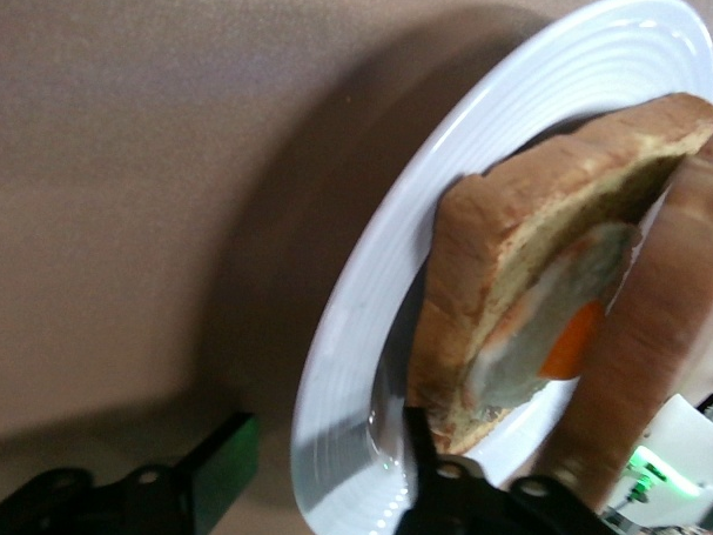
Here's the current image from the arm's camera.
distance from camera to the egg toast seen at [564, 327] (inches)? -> roughly 6.1in
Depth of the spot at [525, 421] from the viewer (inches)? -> roughly 9.4in
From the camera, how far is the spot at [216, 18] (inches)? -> roughly 3.6in
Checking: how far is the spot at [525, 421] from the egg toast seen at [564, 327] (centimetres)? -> roughly 10.5cm
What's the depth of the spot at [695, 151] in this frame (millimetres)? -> roughly 148mm
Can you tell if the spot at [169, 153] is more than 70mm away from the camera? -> yes
